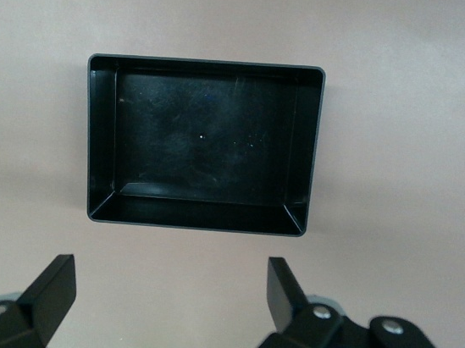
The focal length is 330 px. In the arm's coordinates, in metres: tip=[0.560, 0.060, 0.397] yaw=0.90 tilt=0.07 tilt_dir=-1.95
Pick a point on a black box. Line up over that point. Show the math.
Black box: at (204, 146)
Spot straight below the gripper: (202, 148)
Gap right in the picture: about 0.003 m
Gap up in the picture: about 0.005 m
Picture right, in the arm's axes = (cos(yaw), sin(yaw)) = (cos(0.90), sin(0.90)) = (0.622, 0.783)
Picture up, in the arm's axes = (-sin(yaw), cos(yaw)) = (-0.783, 0.622)
Move = gap right * picture right + gap up * picture up = 0.003 * (0.622, 0.783) + 0.005 * (-0.783, 0.622) = (-0.002, 0.005) m
New position = tip + move = (0.560, 0.060) + (-0.002, 0.005) = (0.558, 0.065) m
Distance to move = sqrt((-0.002)^2 + 0.005^2) = 0.005 m
Lined up to begin with (within 0.02 m)? 0.005 < 0.02, so yes
